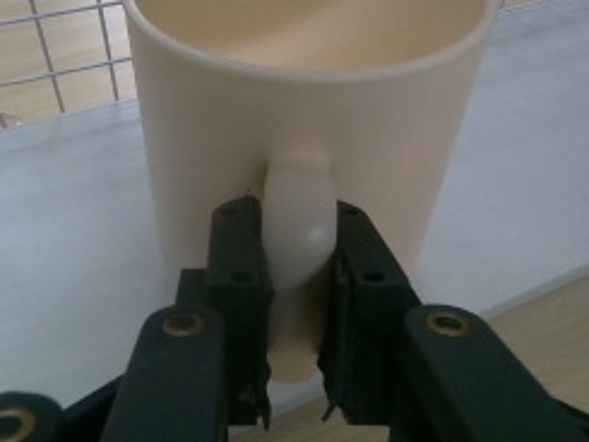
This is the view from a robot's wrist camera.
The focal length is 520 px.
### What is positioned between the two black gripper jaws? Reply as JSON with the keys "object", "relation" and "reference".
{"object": "mug handle", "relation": "between", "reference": "black gripper jaws"}

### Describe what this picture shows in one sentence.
A black robotic gripper has its two jaws on either side of the handle of a cream-coloured mug standing on a whitish surface, with part of a wire grid behind it.

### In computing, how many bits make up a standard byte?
Eight bits

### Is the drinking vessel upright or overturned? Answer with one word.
Upright

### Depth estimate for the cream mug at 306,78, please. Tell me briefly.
The depth is 0.083 m.

